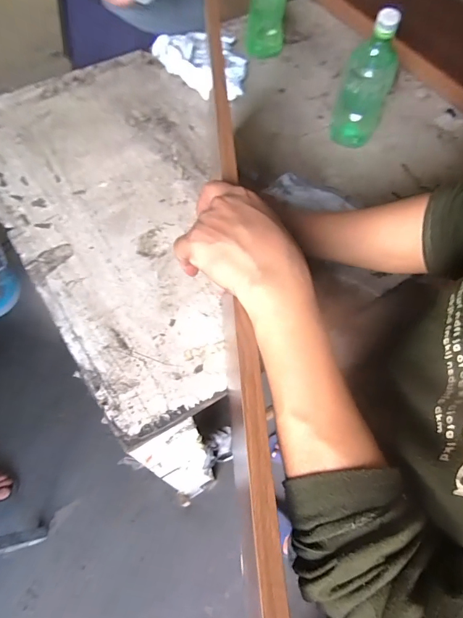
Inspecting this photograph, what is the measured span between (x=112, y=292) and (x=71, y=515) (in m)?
0.944

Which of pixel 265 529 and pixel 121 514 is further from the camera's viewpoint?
pixel 121 514

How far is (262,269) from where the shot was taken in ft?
0.830

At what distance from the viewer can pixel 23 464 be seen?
121.8 cm

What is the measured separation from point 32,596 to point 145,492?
1.449ft

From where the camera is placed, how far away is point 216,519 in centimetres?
110.0

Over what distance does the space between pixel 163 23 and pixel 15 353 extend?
1170 millimetres

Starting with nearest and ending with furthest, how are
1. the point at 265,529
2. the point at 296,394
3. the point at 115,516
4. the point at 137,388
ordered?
the point at 265,529
the point at 296,394
the point at 137,388
the point at 115,516

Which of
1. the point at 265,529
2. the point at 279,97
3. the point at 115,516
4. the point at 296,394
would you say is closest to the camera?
the point at 265,529

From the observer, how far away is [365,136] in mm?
781

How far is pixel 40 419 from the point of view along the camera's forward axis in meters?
1.310

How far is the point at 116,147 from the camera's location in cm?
77.1

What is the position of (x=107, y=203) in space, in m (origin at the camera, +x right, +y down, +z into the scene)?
(-0.218, -0.171, 0.690)

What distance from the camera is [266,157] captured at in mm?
754

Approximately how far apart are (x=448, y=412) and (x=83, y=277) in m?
0.547

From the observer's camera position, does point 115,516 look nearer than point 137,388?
No

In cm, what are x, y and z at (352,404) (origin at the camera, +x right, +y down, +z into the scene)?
(7.7, 6.4, 22.5)

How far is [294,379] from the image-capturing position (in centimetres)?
23.1

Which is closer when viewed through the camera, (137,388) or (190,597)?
(137,388)

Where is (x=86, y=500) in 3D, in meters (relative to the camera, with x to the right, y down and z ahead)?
(-0.490, 0.651, 1.138)

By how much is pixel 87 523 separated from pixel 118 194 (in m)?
1.021

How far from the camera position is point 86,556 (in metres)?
1.053

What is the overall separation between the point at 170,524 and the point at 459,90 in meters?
1.347
